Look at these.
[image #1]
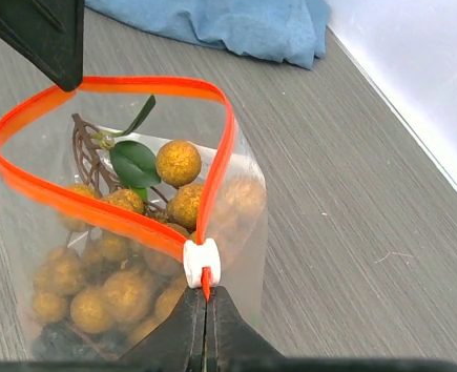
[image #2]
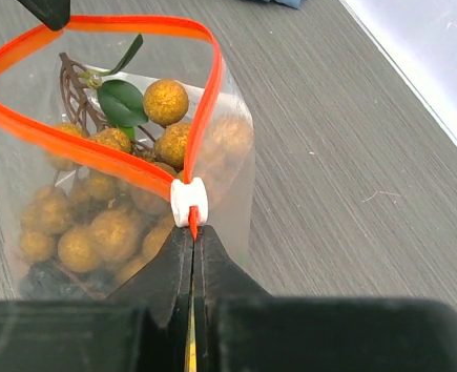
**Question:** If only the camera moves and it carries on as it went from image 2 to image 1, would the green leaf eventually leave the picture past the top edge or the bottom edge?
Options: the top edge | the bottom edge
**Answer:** the bottom edge

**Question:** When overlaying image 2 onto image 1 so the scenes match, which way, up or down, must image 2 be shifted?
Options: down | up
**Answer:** down

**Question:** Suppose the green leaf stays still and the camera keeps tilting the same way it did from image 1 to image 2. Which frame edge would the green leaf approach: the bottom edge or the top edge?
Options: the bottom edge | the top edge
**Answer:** the top edge

